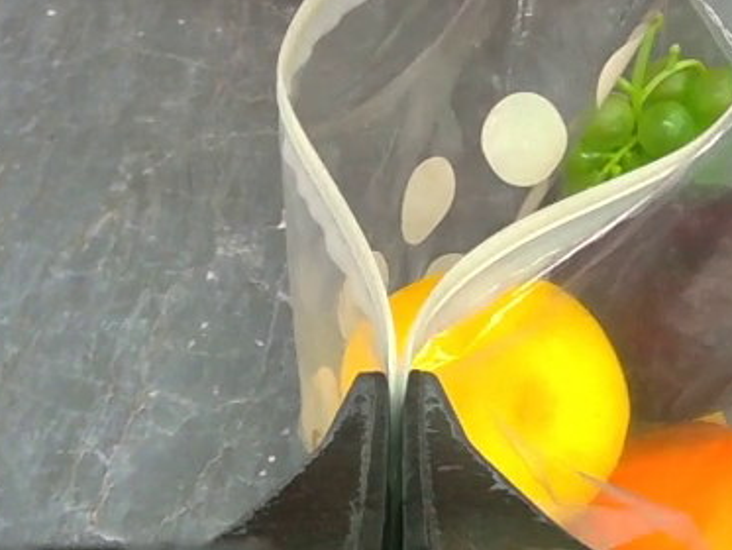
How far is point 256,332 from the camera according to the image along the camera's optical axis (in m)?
0.409

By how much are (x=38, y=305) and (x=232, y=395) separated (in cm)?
12.9

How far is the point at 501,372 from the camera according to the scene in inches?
7.72

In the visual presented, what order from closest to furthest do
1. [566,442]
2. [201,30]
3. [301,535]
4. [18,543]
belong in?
[301,535]
[566,442]
[18,543]
[201,30]

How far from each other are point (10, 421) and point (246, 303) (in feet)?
0.444

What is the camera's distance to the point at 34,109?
51.0 cm

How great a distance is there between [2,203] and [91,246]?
0.072 m

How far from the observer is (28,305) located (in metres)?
0.457

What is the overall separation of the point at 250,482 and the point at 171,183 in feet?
0.552

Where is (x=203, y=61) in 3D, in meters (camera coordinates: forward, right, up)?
(0.483, -0.091, 0.120)

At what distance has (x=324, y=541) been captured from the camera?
0.080 m

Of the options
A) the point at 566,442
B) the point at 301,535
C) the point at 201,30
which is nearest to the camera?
the point at 301,535

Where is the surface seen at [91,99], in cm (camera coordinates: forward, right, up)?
(49.8, -15.8, 10.1)

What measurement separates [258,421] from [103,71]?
0.240m

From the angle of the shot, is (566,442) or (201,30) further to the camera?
(201,30)

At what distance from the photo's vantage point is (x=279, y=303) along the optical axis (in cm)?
41.1

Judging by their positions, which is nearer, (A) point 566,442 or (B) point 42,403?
(A) point 566,442

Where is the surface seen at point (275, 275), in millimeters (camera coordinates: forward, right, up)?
(418, -43, -1)

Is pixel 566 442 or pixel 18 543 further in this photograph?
pixel 18 543

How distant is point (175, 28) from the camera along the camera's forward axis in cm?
49.9

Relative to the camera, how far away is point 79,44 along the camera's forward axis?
0.518m

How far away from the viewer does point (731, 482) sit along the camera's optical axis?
0.220 meters

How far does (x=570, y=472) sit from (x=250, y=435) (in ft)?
0.729
